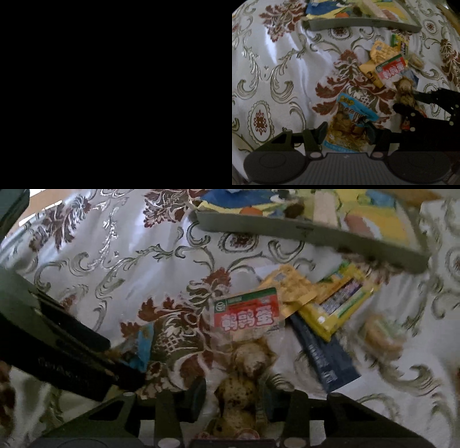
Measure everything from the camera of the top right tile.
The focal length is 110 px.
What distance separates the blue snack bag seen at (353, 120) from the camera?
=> 13.7 cm
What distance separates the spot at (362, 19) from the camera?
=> 19.8 cm
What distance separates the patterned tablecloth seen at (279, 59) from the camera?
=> 17.5 cm
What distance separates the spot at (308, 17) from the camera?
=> 17.8 cm
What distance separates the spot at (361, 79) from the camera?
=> 20.5 cm
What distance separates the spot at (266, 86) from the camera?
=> 15.7 cm
